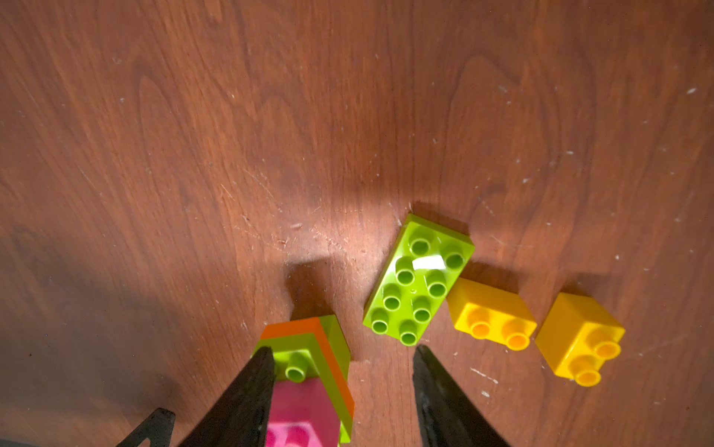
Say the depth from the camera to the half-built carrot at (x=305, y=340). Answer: About 11.9 cm
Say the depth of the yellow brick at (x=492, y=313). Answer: About 11.2 cm
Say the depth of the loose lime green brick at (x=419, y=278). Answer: About 11.9 cm
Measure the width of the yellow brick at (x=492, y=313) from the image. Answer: About 2.5 cm
